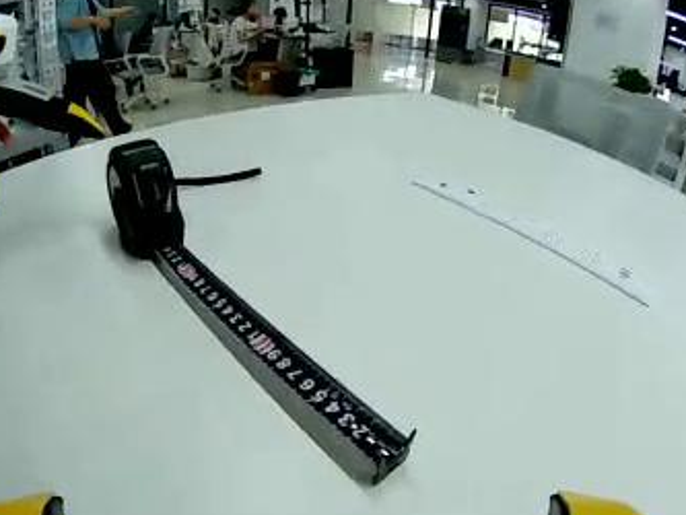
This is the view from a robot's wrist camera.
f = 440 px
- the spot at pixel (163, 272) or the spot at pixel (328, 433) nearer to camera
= spot at pixel (328, 433)
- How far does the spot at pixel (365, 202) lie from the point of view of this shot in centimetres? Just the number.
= 38.5
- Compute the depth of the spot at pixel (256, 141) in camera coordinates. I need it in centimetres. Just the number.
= 50.4
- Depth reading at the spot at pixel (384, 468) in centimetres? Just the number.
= 17.0
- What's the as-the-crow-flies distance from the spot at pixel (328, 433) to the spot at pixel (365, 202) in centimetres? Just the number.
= 23.9
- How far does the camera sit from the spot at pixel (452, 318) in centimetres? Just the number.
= 26.5
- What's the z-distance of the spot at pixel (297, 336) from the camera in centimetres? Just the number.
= 24.3
